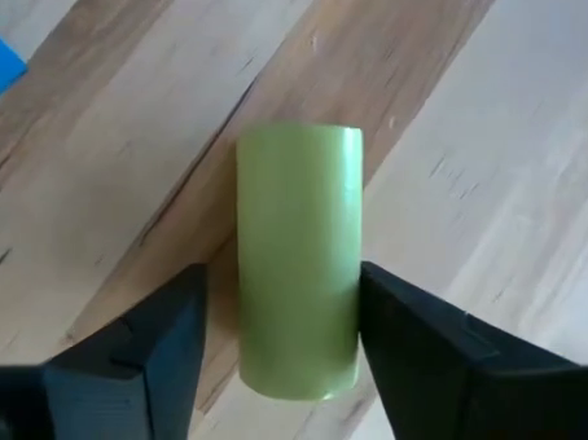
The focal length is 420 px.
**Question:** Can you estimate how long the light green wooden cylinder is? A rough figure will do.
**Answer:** About 6 cm

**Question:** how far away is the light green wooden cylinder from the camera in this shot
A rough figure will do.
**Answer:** About 9 cm

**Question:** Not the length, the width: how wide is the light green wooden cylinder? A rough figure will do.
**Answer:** About 3 cm

